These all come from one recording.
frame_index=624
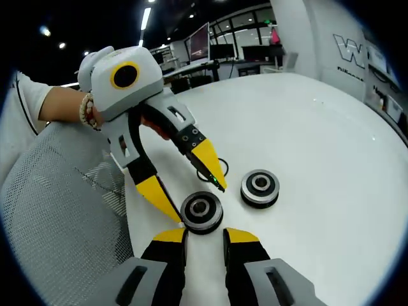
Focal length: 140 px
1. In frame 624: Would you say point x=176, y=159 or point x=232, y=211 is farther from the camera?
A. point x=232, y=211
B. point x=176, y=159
B
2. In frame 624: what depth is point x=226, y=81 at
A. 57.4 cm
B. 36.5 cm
A
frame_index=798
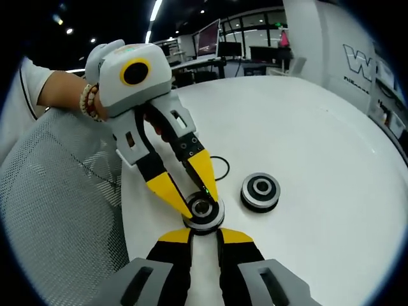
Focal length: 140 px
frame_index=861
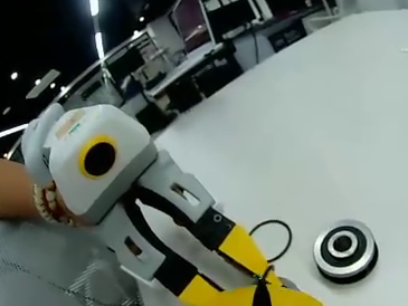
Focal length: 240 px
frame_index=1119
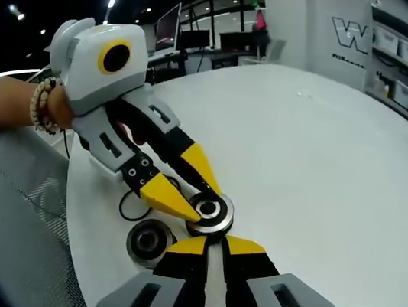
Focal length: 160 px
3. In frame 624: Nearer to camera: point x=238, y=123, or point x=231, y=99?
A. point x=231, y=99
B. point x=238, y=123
B
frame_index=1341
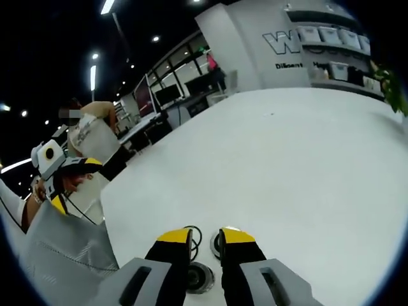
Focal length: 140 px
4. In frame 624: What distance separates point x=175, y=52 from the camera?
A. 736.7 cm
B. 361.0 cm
B
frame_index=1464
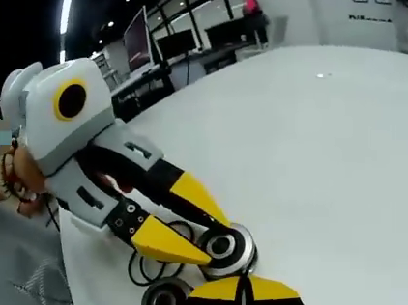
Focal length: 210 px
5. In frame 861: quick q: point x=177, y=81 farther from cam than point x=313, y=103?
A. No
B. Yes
B
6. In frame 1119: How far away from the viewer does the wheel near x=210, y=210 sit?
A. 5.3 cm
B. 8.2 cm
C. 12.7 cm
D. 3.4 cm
C
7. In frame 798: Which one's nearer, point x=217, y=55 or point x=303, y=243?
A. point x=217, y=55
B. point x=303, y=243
B
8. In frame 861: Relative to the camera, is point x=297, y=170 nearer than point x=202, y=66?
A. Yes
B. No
A
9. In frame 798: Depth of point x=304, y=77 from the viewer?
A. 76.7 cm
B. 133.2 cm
B
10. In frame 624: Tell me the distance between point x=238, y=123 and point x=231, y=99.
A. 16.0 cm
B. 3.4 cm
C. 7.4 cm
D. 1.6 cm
A
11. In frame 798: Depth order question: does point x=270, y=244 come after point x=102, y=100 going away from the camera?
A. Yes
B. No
A
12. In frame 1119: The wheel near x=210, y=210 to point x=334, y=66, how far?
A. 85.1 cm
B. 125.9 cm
B
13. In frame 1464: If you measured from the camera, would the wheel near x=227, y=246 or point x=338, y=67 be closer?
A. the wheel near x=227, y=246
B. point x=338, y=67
A
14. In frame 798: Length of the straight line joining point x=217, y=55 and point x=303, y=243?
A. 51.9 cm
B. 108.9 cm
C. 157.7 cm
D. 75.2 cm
D
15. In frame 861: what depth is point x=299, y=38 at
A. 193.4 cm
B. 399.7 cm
A
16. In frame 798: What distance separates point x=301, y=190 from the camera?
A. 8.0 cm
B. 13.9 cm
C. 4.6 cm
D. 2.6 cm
B
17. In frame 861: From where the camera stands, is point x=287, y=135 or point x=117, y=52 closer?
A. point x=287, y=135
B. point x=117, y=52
A
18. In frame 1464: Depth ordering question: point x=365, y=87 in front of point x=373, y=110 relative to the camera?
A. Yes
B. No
B
